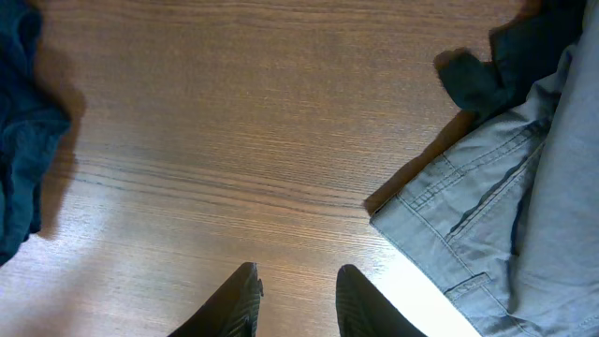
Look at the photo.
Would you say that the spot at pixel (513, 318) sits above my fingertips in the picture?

No.

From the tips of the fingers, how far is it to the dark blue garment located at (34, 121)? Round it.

The fingertips are 33 centimeters from the dark blue garment located at (34, 121).

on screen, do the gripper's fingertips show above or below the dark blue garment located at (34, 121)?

In the image, the gripper's fingertips are below the dark blue garment located at (34, 121).

